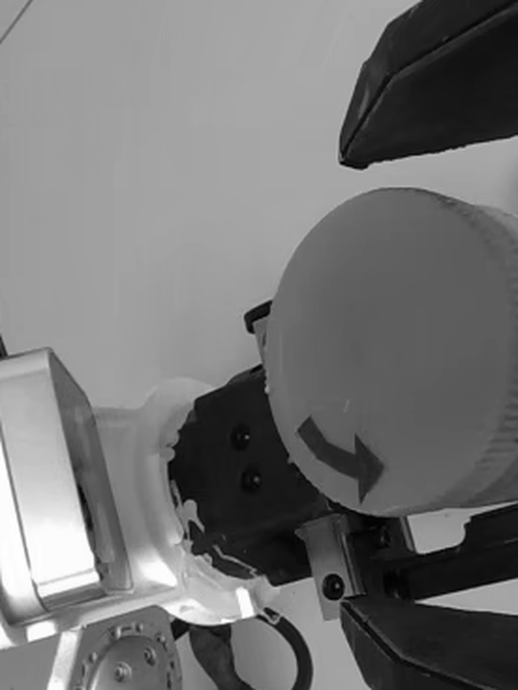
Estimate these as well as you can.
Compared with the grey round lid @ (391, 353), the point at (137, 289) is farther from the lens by 40.4 cm.
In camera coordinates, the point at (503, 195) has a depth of 31.2 cm.
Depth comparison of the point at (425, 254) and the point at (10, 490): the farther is the point at (10, 490).
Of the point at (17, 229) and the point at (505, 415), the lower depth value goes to the point at (505, 415).
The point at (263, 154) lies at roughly 42.8 cm from the camera.
